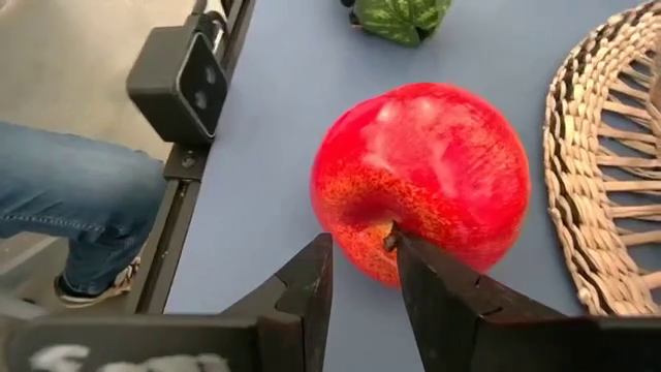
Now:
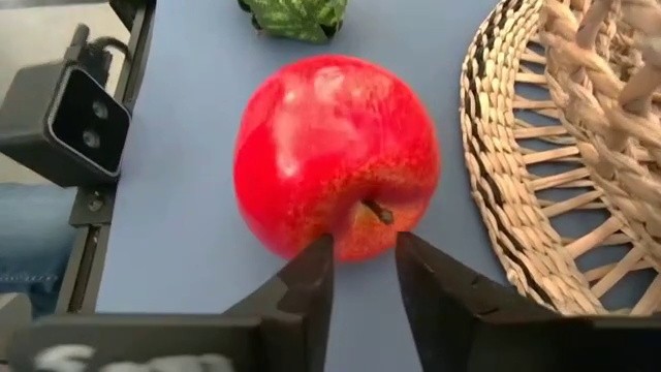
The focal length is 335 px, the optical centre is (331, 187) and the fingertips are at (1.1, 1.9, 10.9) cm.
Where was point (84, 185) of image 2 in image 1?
[181, 142]
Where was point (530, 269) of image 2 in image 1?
[604, 291]
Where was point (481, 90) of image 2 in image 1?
[567, 113]
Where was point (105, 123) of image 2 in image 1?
[212, 88]
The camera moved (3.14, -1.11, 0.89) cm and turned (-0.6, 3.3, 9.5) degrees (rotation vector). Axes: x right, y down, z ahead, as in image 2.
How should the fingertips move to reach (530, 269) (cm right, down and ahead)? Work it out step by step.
Same point in image 1: (604, 291)
Lens distortion: small
With the camera's turn undone = (604, 291) rotated by (0.6, -3.3, -9.5) degrees = (585, 240)
Shift in x = 585 - 530 = 55 px
Pixels from centre = 585 - 331 = 254 px
Depth = (focal length · move right - pixels from centre · move ahead) / shift = (335 · 3.14 - 254 · 0.89) / 55 = (1051.9 - 226.06) / 55 = 825.84 / 55 = 15.0 cm
Right of the camera = (x - centre x) · depth / focal length = (530 - 331) · 15.0 / 335 = 8.9 cm
Down from the camera = (y - centre y) · depth / focal length = (269 - 187) · 15.0 / 335 = 3.7 cm
Offset = (right, down, depth) - fingertips = (8.9, 3.7, 15.0) - (1.1, 1.9, 10.9) = (7.8, 1.8, 4.1) cm
Between the fingers? no
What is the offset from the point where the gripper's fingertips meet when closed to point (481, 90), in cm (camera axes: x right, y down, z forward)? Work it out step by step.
Same point in image 1: (567, 113)
Lens distortion: small
With the camera's turn undone = (567, 113) rotated by (0.6, -3.3, -9.5) degrees = (525, 77)
Shift in x = 525 - 481 = 44 px
Pixels from centre = 525 - 331 = 194 px
Depth = (focal length · move right - pixels from centre · move ahead) / shift = (335 · 3.14 - 194 · 0.89) / 44 = (1051.9 - 172.66) / 44 = 879.24 / 44 = 20.0 cm
Right of the camera = (x - centre x) · depth / focal length = (481 - 331) · 20.0 / 335 = 9.0 cm
Down from the camera = (y - centre y) · depth / focal length = (90 - 187) · 20.0 / 335 = -5.8 cm
Offset = (right, down, depth) - fingertips = (9.0, -5.8, 20.0) - (1.1, 1.9, 10.9) = (7.9, -7.7, 9.1) cm
Between the fingers? no
